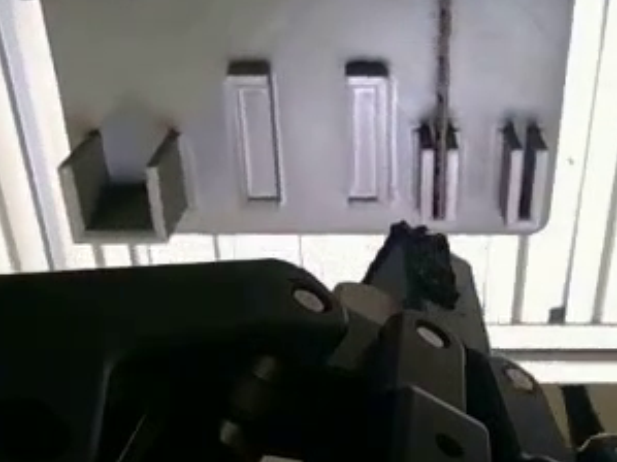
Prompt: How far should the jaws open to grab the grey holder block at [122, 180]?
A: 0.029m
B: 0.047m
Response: B

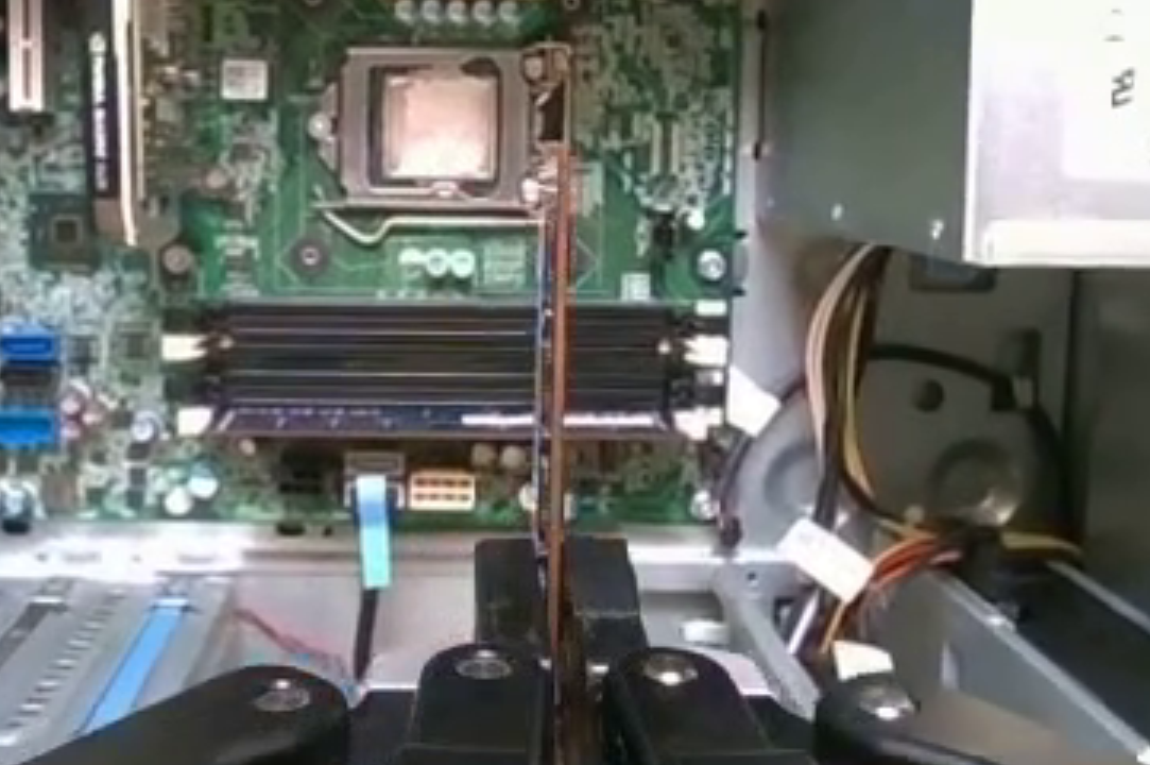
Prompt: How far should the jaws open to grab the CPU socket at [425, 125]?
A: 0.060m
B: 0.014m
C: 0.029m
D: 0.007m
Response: A

